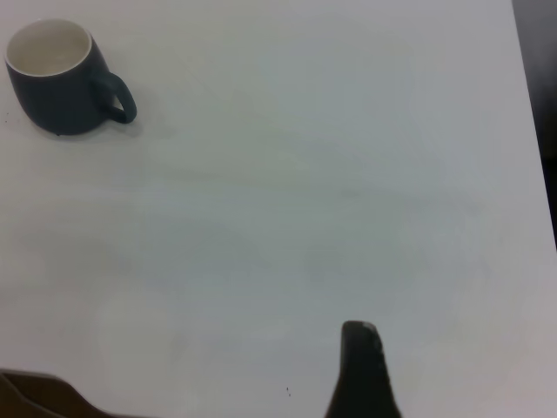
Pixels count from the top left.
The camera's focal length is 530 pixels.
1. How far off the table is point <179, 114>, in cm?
0.0
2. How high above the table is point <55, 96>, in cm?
6.5
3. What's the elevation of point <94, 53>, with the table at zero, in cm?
8.3
